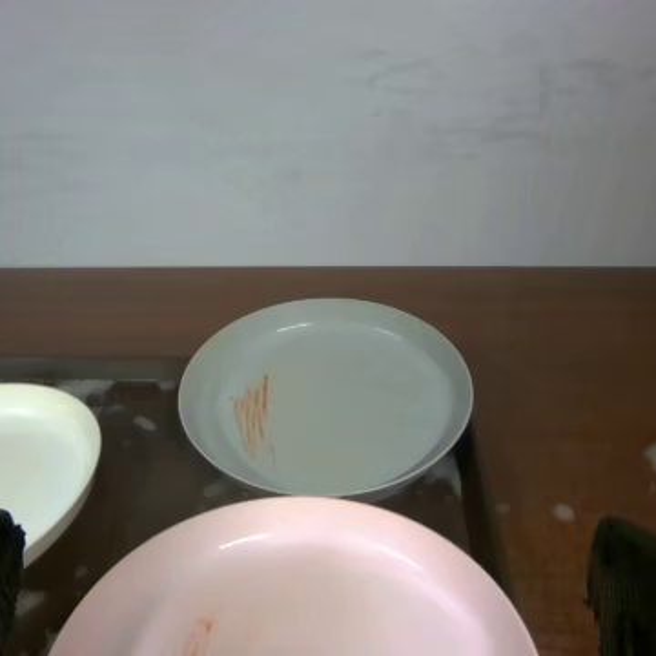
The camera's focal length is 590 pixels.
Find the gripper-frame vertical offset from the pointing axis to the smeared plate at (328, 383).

down: 13.8 centimetres

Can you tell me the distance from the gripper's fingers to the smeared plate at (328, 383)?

32.1 centimetres

